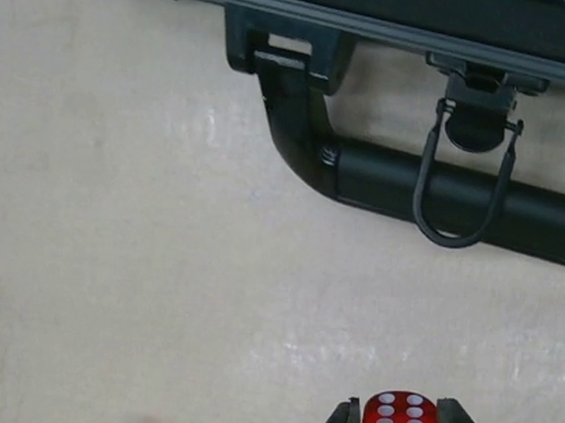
Q1. Depth estimate for the table located at 17,267, please.
(1) 16.7 cm (2) 30.2 cm
A1. (2) 30.2 cm

Q2. How far would I have to move to get from the table located at 17,267 to the spot at 492,35 in a straight line?
(1) 51.1 cm (2) 23.8 cm (3) 5.2 cm (4) 11.1 cm
A2. (2) 23.8 cm

Q3. Please tell me the depth of the spot at 125,31 as seen from the camera.
(1) 15.5 cm (2) 43.7 cm (3) 26.0 cm (4) 73.5 cm
A3. (3) 26.0 cm

Q4. The spot at 416,413 vs the spot at 492,35: is the first one nearer the camera?
(1) No (2) Yes
A4. (2) Yes

